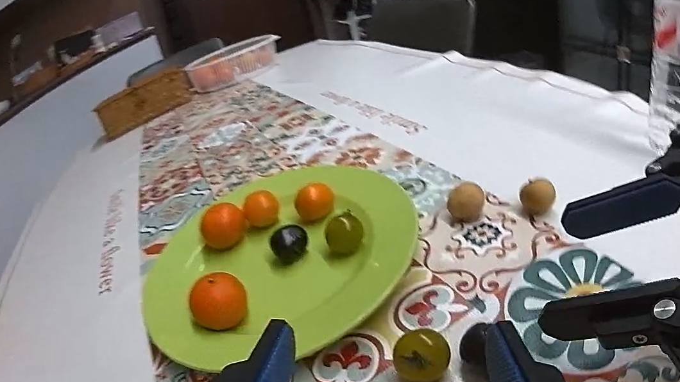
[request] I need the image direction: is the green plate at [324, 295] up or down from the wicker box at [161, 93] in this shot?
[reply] Down.
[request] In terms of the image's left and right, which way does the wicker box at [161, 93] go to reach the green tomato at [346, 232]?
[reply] Right.
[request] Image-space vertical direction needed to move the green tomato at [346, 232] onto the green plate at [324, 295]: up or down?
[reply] Down.
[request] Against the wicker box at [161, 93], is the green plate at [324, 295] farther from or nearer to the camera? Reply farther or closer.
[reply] Closer.
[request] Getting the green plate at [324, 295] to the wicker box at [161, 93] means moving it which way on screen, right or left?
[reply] Left.
